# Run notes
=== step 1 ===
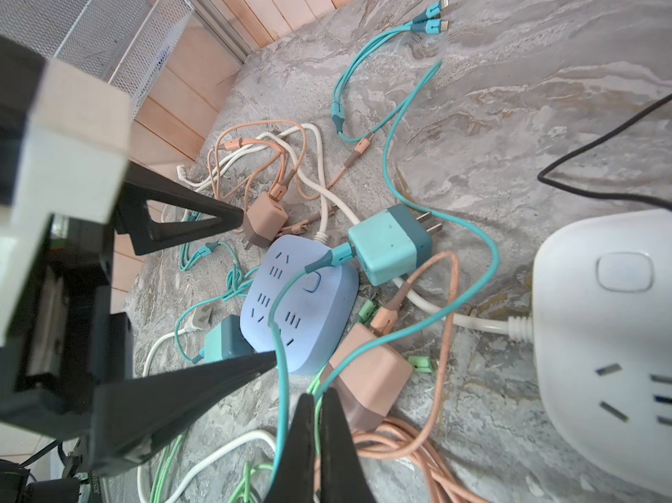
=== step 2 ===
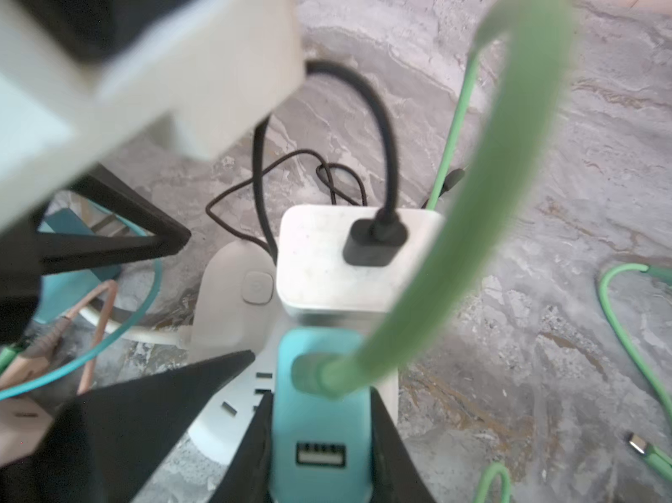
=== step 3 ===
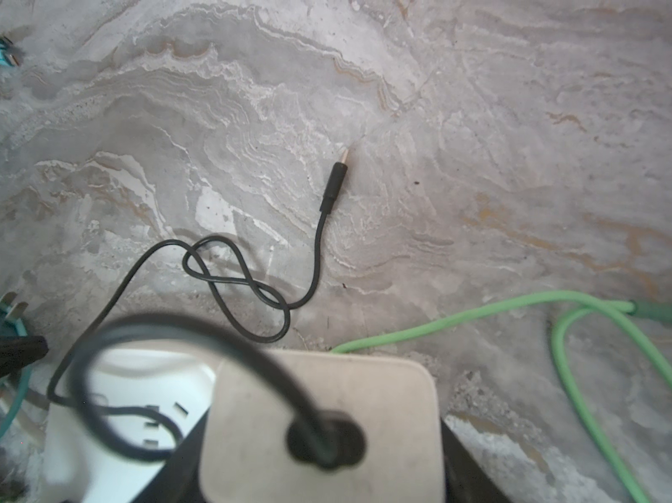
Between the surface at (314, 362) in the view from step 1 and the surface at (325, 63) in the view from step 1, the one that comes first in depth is the surface at (314, 362) in the view from step 1.
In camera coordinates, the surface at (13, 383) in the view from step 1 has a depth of 8.3 centimetres.
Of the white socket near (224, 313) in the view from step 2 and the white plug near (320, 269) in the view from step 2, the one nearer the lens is the white plug.
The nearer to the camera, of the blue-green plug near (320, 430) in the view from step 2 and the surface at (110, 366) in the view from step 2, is the blue-green plug near (320, 430) in the view from step 2.
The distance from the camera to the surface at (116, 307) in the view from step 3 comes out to 15.6 centimetres.
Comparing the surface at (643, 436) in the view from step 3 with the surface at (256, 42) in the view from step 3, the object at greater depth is the surface at (256, 42) in the view from step 3.
